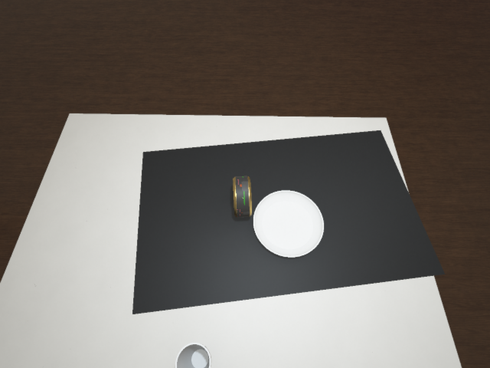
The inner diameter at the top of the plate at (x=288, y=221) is 14.2 cm.
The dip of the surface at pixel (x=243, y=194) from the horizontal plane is 20°.
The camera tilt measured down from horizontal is 62°.
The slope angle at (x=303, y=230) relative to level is 0°.
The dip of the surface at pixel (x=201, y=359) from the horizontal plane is 0°.
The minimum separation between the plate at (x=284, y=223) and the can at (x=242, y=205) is 0.6 cm.
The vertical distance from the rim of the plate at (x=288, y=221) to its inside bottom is 1.4 cm.
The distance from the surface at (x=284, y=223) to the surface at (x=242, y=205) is 11.4 cm.
